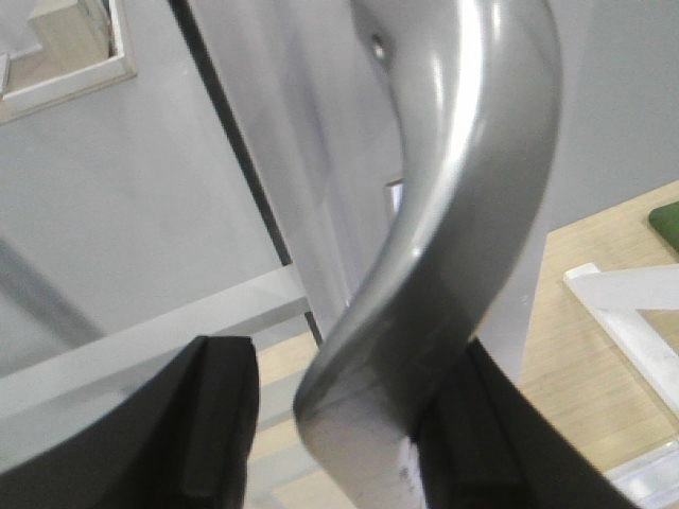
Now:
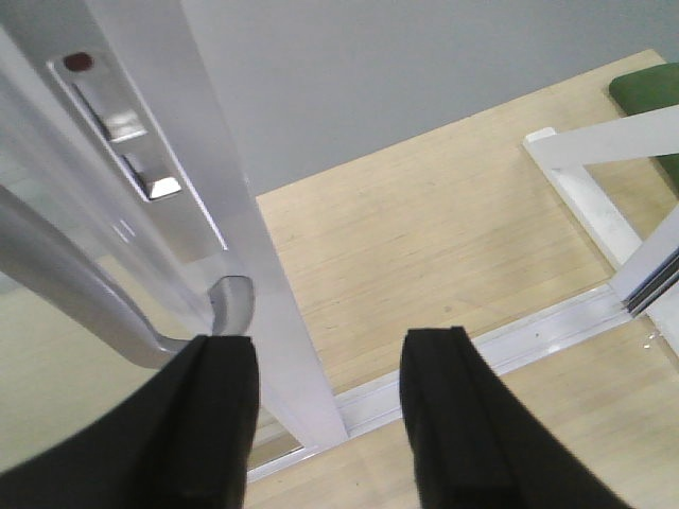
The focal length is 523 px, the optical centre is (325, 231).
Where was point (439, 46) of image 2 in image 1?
hidden
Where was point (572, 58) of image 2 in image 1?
[605, 189]
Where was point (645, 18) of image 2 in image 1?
[677, 144]
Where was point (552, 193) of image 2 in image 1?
[601, 334]
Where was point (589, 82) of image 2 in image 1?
[626, 213]
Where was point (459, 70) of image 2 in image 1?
hidden
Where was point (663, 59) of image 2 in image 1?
out of view
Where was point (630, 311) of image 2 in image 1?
out of view
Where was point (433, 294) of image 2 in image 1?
hidden
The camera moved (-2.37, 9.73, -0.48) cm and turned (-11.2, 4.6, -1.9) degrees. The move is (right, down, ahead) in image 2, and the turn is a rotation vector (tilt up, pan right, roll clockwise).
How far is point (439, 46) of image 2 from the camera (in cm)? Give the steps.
Match in image 1: hidden, so can't triangulate
Depth by eye ≈ 148.2 cm
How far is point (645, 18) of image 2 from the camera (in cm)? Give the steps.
Match in image 1: (677, 144)
Lens distortion: small
With the camera's turn undone = (677, 144) rotated by (11.2, -4.6, 1.9) degrees = (639, 53)
Disparity in y = 53 − 18 = 35 px
Pixels from centre = 53 − 231 = -178 px
Depth = (focal length × move down − pixels from centre × move ahead) ÷ disparity = (523 × 9.73 − (-178) × (-0.48)) ÷ 35 = (5088.79 − 85.44) ÷ 35 = 5003.35 ÷ 35 = 143.0 cm
